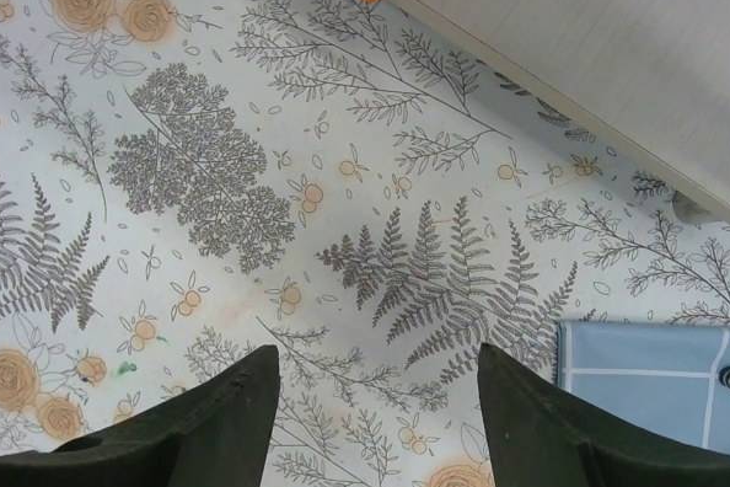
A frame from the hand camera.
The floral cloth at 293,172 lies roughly 0.16 m from the fingertips.
